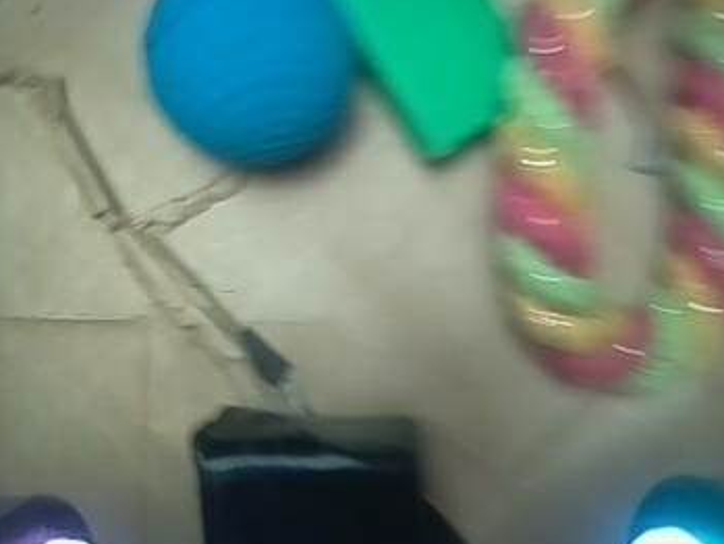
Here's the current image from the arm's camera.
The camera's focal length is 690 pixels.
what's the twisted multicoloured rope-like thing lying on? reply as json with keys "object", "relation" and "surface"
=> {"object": "twisted multicoloured rope-like thing", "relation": "on", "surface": "beige surface"}
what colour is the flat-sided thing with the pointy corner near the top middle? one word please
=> green
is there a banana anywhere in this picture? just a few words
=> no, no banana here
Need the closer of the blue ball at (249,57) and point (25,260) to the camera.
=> the blue ball at (249,57)
